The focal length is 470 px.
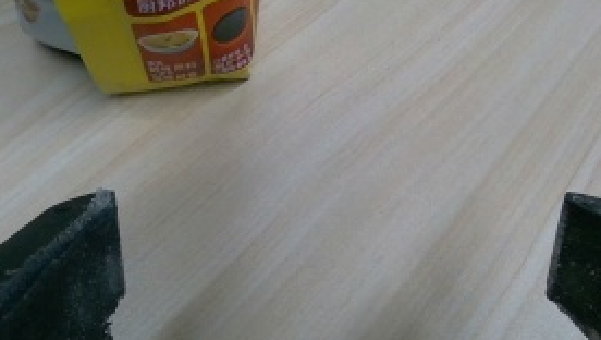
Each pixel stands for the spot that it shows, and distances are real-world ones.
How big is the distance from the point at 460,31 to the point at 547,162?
0.061 m

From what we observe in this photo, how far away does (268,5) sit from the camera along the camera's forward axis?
0.180 metres

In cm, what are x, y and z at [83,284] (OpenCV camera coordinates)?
(-3.5, 1.9, 7.6)

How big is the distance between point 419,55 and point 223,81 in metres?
0.072

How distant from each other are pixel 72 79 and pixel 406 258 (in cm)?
11.9

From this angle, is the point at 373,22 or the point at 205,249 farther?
the point at 373,22

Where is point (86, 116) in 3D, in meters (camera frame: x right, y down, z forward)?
(-0.067, -0.017, 0.147)

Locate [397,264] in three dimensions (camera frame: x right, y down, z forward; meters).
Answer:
(0.027, 0.027, 0.132)

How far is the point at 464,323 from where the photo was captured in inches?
4.93

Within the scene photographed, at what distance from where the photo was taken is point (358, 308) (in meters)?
0.125

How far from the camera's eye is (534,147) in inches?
6.20

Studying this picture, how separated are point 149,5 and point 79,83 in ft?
0.187

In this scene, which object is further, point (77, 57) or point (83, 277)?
point (77, 57)

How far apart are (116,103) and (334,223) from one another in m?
0.079

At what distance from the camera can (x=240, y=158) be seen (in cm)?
14.5

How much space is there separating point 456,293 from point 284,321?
48 mm

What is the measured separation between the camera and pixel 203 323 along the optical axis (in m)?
0.119

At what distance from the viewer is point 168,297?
122 mm

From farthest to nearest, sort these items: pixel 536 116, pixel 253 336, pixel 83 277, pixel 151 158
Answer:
pixel 536 116 > pixel 151 158 > pixel 253 336 > pixel 83 277

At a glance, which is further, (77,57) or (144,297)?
(77,57)

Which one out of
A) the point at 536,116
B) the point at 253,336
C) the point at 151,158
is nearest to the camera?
the point at 253,336

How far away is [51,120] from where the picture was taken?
0.145 meters

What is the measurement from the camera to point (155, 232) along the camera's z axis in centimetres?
13.1
